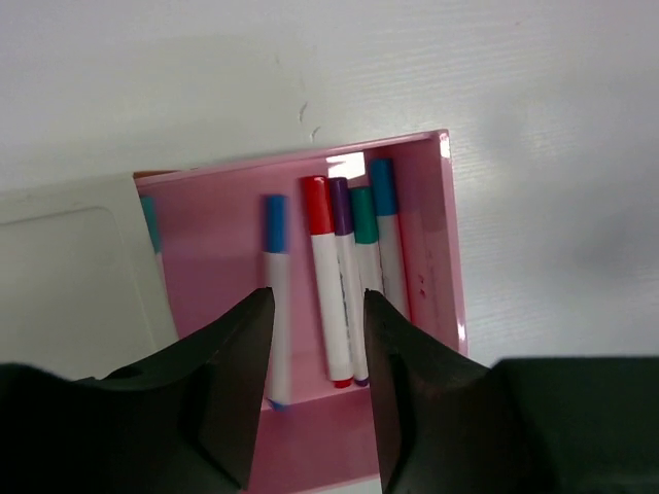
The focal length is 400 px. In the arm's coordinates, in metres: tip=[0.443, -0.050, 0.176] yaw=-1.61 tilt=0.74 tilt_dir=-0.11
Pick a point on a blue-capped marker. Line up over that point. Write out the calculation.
Blue-capped marker: at (278, 275)
Going straight down, the gripper lands at: (311, 264)
Error right in the picture ≈ -0.018 m
Error up in the picture ≈ -0.006 m
Picture right, in the arm's axes = (cos(yaw), sin(yaw)) = (cos(-1.61), sin(-1.61)) = (-0.039, -0.999)
Picture up, in the arm's axes = (-sin(yaw), cos(yaw)) = (0.999, -0.039)
Move = error right × picture right + error up × picture up = -0.018 × (-0.039, -0.999) + (-0.006) × (0.999, -0.039) = (-0.005, 0.018) m
Target = tip + move = (0.443, -0.050) + (-0.005, 0.018) = (0.438, -0.032) m
Distance to move = √((-0.005)² + 0.018²) = 0.019 m
Lined up before the move (within 0.02 m)? 0.019 < 0.02, so yes
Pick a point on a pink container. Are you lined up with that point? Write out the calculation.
Pink container: at (316, 445)
Going straight down, the gripper lands at: (311, 264)
Error right in the picture ≈ 0.001 m
Error up in the picture ≈ -0.089 m
Picture right, in the arm's axes = (cos(yaw), sin(yaw)) = (cos(-1.61), sin(-1.61)) = (-0.039, -0.999)
Picture up, in the arm's axes = (-sin(yaw), cos(yaw)) = (0.999, -0.039)
Move = error right × picture right + error up × picture up = 0.001 × (-0.039, -0.999) + (-0.089) × (0.999, -0.039) = (-0.089, 0.002) m
Target = tip + move = (0.443, -0.050) + (-0.089, 0.002) = (0.354, -0.048) m
Distance to move = √((-0.089)² + 0.002²) = 0.089 m
Lined up (within 0.02 m)? 0.089 ≥ 0.02, so no
